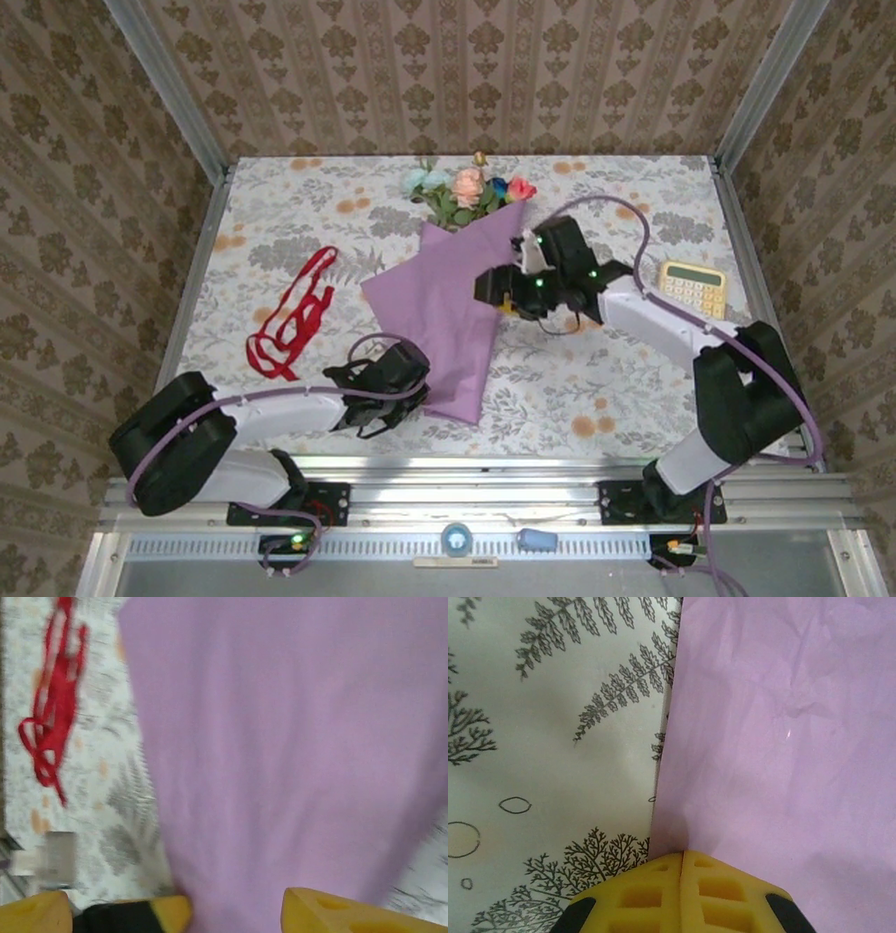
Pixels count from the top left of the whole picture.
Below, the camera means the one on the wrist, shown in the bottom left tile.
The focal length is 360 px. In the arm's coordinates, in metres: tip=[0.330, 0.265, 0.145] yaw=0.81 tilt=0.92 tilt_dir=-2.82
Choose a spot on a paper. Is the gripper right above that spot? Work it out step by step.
Paper: at (287, 708)
Spot straight below the gripper: (369, 828)
Error right in the picture ≈ -0.045 m
Error up in the picture ≈ 0.065 m
Picture right, in the arm's axes = (cos(yaw), sin(yaw)) = (cos(0.81), sin(0.81)) = (0.689, 0.724)
Picture up, in the arm's axes = (-sin(yaw), cos(yaw)) = (-0.724, 0.689)
Move = error right · picture right + error up · picture up = -0.045 · (0.689, 0.724) + 0.065 · (-0.724, 0.689) = (-0.078, 0.012) m
New position = tip + move = (0.330, 0.265) + (-0.078, 0.012) = (0.252, 0.277) m
Length of the move = √((-0.078)² + 0.012²) = 0.079 m
Lined up (within 0.02 m)? 0.079 ≥ 0.02, so no
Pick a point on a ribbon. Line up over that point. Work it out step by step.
Ribbon: at (53, 708)
Spot straight below the gripper: (369, 828)
Error right in the picture ≈ -0.345 m
Error up in the picture ≈ 0.094 m
Picture right, in the arm's axes = (cos(yaw), sin(yaw)) = (cos(0.81), sin(0.81)) = (0.689, 0.724)
Picture up, in the arm's axes = (-sin(yaw), cos(yaw)) = (-0.724, 0.689)
Move = error right · picture right + error up · picture up = -0.345 · (0.689, 0.724) + 0.094 · (-0.724, 0.689) = (-0.306, -0.185) m
New position = tip + move = (0.330, 0.265) + (-0.306, -0.185) = (0.024, 0.080) m
Length of the move = √((-0.306)² + (-0.185)²) = 0.358 m
Lined up before moving (within 0.02 m)? 0.358 ≥ 0.02, so no
